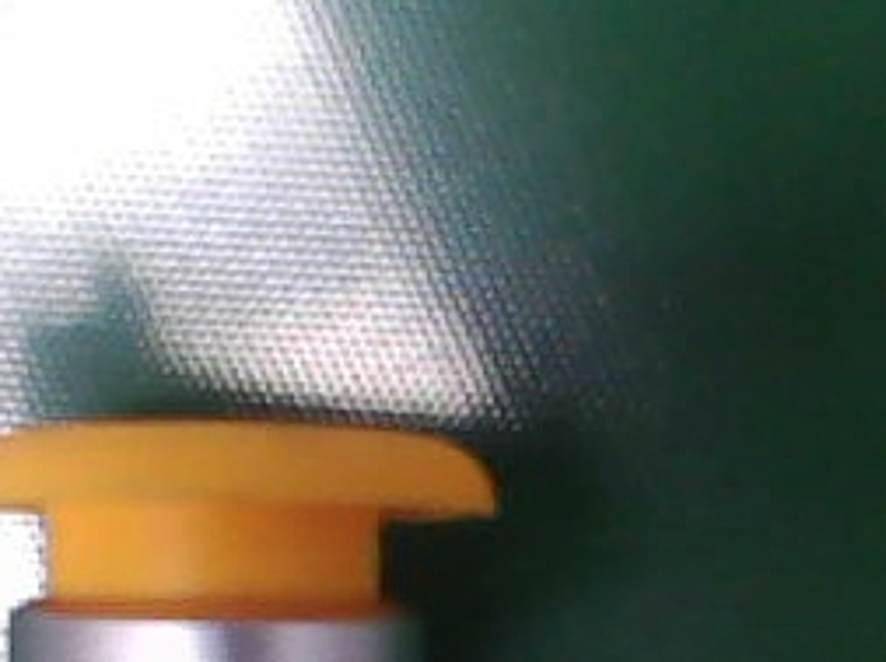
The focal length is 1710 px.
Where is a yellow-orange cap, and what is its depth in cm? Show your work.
Pixel: (176, 520)
Endpoints: (213, 422), (213, 614)
Apparent size = 614 - 422 = 192 px
Actual size ≈ 1.3 cm
Distance = focal length · actual size / apparent size = 1710 · 1.3 / 192 = 11.6 cm
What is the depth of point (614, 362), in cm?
14.2
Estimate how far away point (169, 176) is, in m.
0.144
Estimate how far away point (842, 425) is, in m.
0.141
